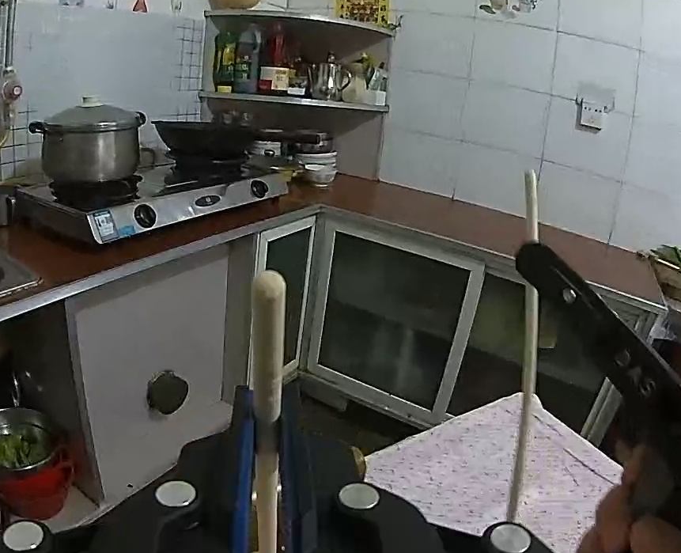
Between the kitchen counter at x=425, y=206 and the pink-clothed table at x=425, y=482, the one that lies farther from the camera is the kitchen counter.
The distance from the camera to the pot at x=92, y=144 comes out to 0.96 m.
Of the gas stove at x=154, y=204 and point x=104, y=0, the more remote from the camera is point x=104, y=0.
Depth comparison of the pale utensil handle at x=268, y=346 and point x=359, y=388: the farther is point x=359, y=388.
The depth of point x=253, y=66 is 1.69 m.
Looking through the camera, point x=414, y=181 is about 1.98 m away.
